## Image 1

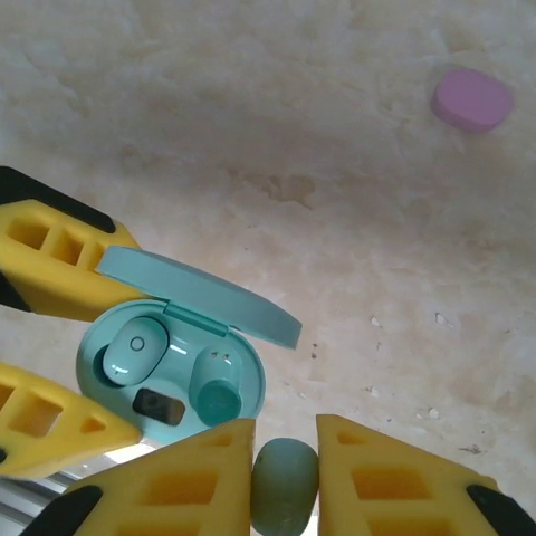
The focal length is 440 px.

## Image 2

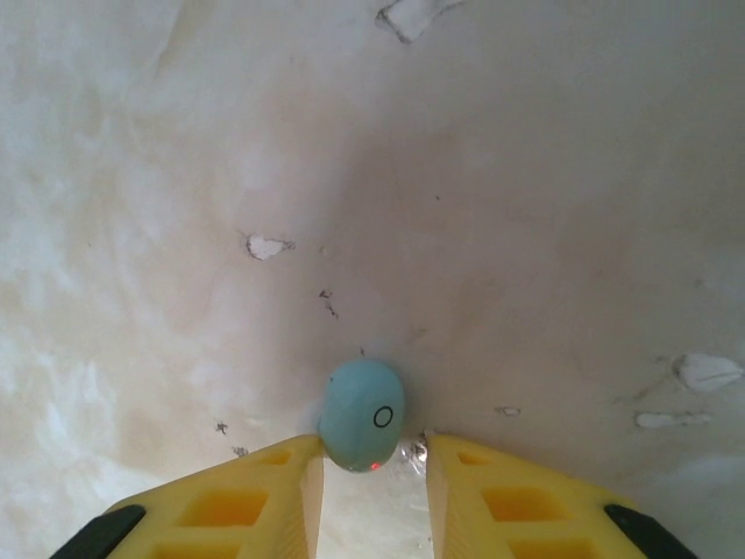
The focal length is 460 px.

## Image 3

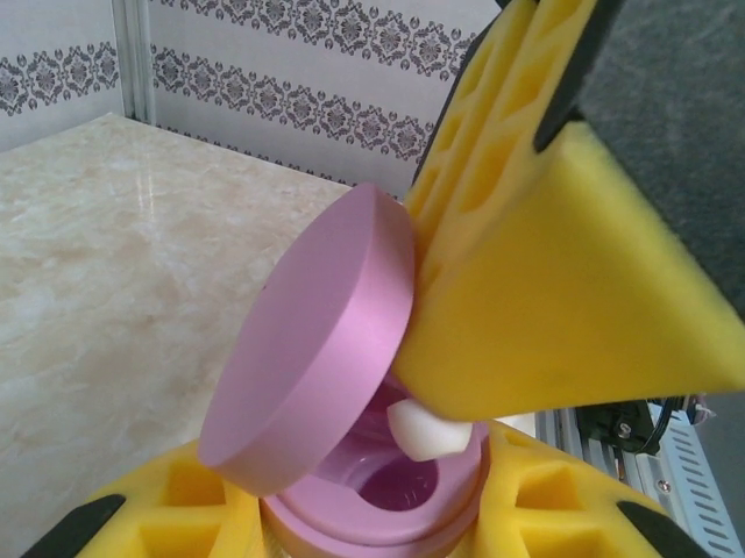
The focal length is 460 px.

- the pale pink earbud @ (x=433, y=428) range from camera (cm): 6.6
